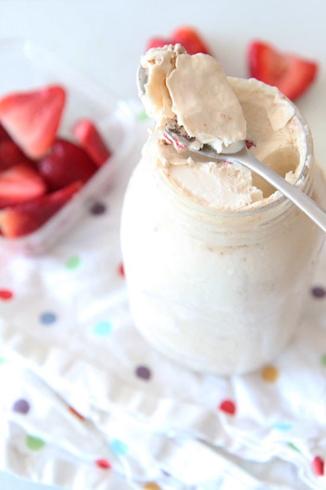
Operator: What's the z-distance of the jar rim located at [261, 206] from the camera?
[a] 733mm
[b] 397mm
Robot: [b] 397mm
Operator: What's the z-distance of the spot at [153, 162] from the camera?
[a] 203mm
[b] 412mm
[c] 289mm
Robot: [b] 412mm
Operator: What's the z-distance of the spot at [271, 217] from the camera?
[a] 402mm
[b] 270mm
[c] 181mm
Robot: [a] 402mm
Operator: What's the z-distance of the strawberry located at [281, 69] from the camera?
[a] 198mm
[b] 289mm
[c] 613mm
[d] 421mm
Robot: [c] 613mm
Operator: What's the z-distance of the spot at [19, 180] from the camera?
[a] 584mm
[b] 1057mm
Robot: [a] 584mm
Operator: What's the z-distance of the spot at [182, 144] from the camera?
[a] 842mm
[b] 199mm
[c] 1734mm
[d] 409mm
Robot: [d] 409mm
